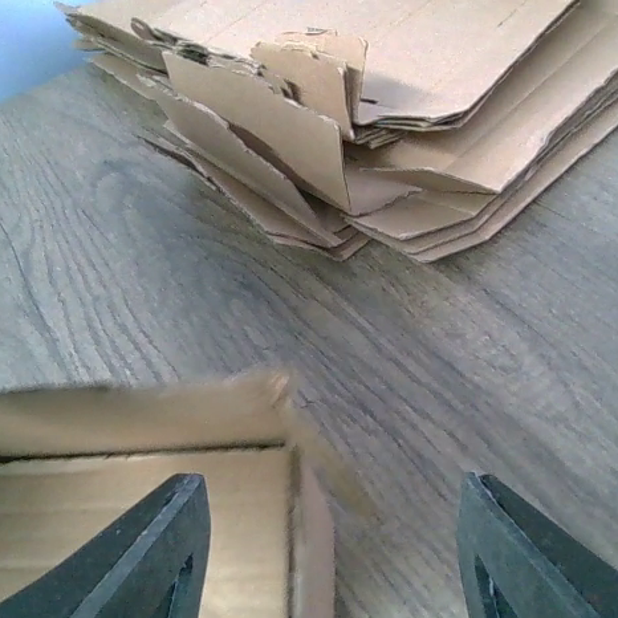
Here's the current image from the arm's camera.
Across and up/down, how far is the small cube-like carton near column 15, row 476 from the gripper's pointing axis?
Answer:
Left: 0.098 m; down: 0.040 m
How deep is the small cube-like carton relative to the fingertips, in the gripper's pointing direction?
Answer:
Approximately 0.050 m
